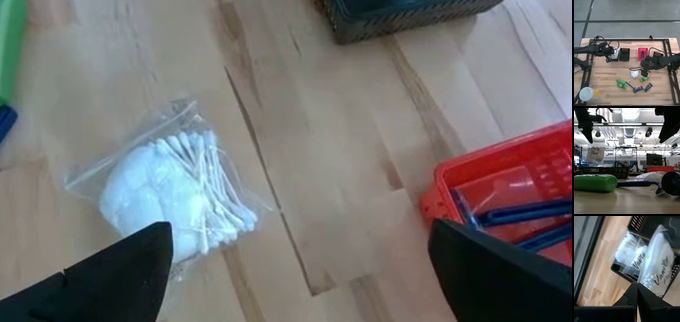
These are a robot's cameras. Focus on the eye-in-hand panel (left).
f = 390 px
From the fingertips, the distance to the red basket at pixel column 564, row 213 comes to 24.3 centimetres.
